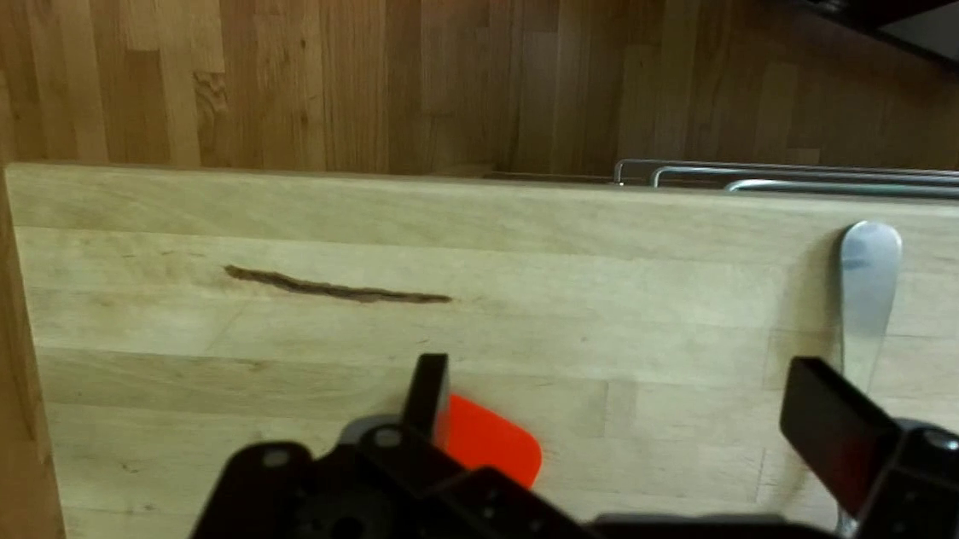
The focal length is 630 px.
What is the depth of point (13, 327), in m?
1.23
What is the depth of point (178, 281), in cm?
23.0
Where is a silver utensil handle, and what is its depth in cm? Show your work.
Location: (868, 264)
Edges: (841, 305), (891, 307)
Apparent size = √((891 − 841)² + (307 − 305)²) = 50 px
Physical size ≈ 1.7 cm
Depth = focal length × physical size / apparent size = 630 × 1.7 / 50 = 21.4 cm
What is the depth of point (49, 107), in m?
1.12
